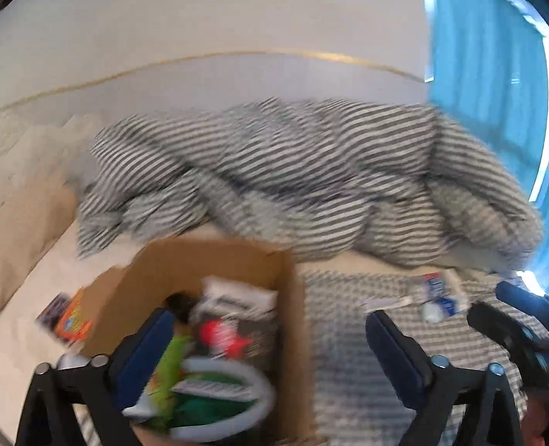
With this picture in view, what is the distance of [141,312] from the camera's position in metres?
0.306

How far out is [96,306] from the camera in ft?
0.732

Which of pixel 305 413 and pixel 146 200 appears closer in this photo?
pixel 305 413

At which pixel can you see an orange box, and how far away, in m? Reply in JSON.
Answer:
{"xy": [73, 319], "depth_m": 0.314}

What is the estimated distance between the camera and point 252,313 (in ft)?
1.049

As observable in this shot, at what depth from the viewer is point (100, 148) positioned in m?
0.495

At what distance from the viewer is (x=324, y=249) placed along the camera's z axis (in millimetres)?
504

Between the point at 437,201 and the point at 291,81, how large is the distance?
38.75 inches

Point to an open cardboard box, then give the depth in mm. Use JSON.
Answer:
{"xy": [294, 327], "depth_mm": 246}

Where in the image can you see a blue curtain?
[491, 95]

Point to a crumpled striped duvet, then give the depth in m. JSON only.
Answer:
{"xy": [298, 180], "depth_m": 0.506}

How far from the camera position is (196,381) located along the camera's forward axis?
21.0cm

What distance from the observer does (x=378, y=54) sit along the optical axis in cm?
97.0

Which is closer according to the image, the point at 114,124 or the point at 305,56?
the point at 114,124

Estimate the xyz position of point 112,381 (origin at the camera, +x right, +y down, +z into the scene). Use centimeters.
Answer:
(-5.4, 5.1, 5.1)

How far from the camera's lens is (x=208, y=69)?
1.074 meters

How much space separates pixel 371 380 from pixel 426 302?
0.225 m

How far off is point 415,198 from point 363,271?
0.729 ft

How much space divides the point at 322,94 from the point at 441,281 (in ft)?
3.553

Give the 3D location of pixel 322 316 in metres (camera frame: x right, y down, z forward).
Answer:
(0.088, 0.169, 0.405)

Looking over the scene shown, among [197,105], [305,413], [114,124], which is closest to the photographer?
[305,413]

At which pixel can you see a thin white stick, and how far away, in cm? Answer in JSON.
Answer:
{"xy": [388, 302], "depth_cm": 43.0}
